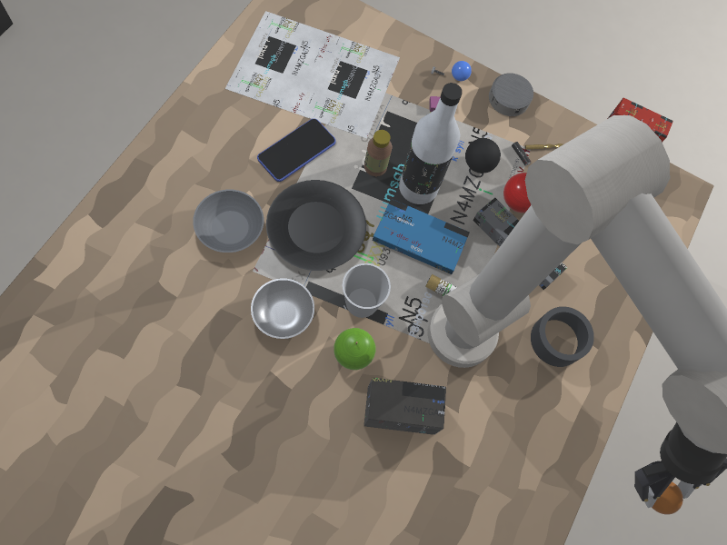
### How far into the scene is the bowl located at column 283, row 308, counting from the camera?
Approximately 1.18 m

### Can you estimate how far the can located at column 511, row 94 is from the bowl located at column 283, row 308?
Approximately 0.63 m

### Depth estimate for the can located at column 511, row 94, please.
Approximately 1.35 m

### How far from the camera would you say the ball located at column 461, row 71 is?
Approximately 1.36 m

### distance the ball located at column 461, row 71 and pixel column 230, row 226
Approximately 0.56 m

